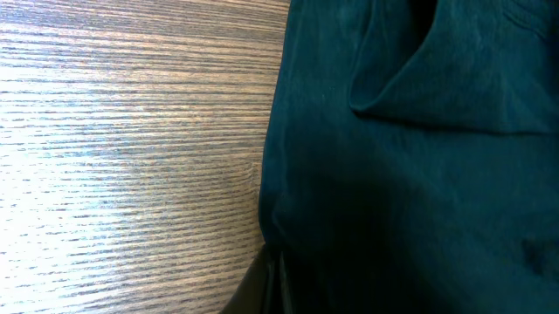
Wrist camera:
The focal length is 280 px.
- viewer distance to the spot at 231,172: 4.0 in.
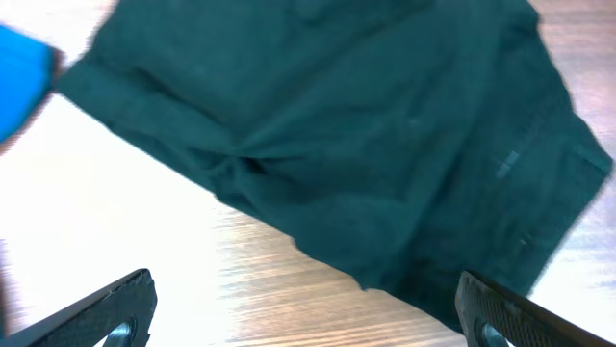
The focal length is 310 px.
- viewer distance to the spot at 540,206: 12.0 in.
